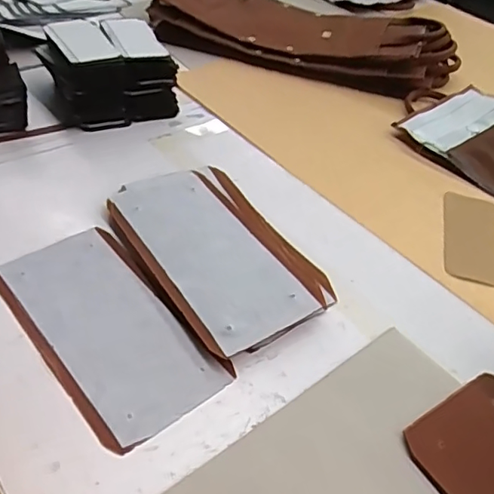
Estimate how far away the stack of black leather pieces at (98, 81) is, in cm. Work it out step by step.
Endpoints: (44, 66), (177, 66)
True span ≈ 20.2 cm
Span in the image = 177 - 44 = 133 px
Focal length ≈ 550 px
Distance = focal length × true span / span in the image = 550 × 20.2 / 133 = 83.5 cm
